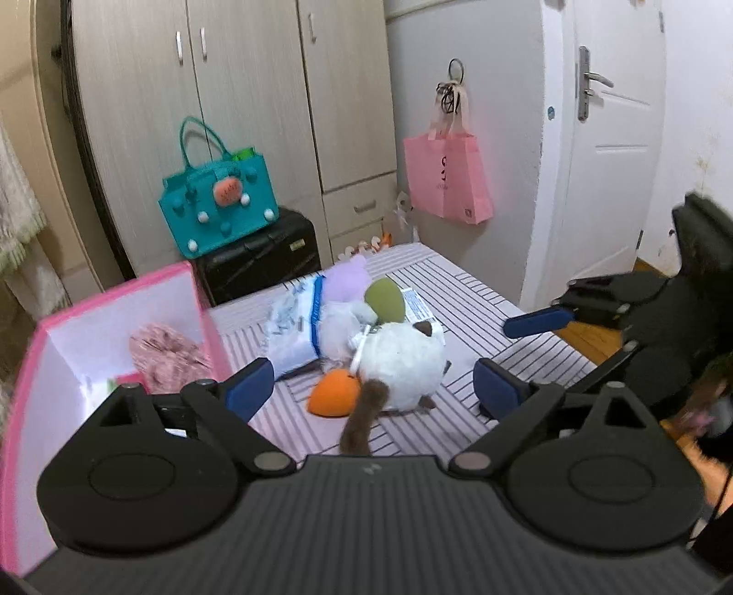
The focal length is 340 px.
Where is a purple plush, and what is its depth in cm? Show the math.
Pixel: (347, 279)
Endpoints: (323, 281), (370, 276)
Size in the image = sqrt((370 - 323)**2 + (281 - 276)**2) = 47 px
Actual size ~ 5.5 cm
Depth = focal length * actual size / size in the image = 340 * 5.5 / 47 = 39.8 cm
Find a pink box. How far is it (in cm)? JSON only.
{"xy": [100, 325], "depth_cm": 27.4}
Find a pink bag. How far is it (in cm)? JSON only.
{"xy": [446, 178], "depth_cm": 98.9}
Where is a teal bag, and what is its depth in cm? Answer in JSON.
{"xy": [202, 224], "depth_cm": 77.8}
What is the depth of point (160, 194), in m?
0.83
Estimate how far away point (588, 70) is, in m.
0.65
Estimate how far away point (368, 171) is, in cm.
123.2
